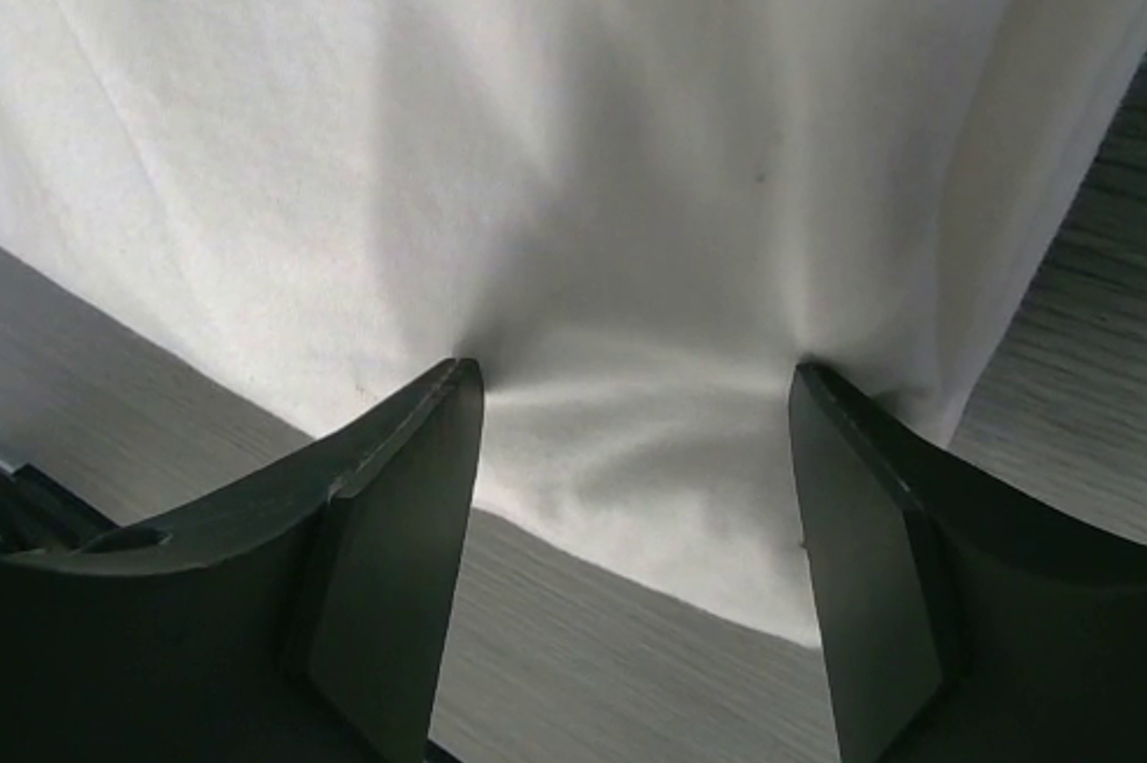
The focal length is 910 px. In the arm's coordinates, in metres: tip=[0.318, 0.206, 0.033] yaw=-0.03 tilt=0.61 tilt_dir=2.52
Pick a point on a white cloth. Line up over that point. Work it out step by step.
White cloth: at (640, 63)
Spot straight below the gripper: (652, 361)
Offset right in the picture ~ -0.003 m
Offset up in the picture ~ 0.052 m
Picture right, in the arm's axes = (cos(yaw), sin(yaw)) = (cos(-0.03), sin(-0.03)) = (1.000, -0.030)
Picture up, in the arm's axes = (-sin(yaw), cos(yaw)) = (0.030, 1.000)
Move = offset right * picture right + offset up * picture up = -0.003 * (1.000, -0.030) + 0.052 * (0.030, 1.000) = (-0.001, 0.052) m
Target = tip + move = (0.318, 0.206) + (-0.001, 0.052) = (0.317, 0.258) m
Distance to move = sqrt((-0.001)**2 + 0.052**2) = 0.052 m
Lined up already (within 0.02 m)? 0.052 >= 0.02, so no
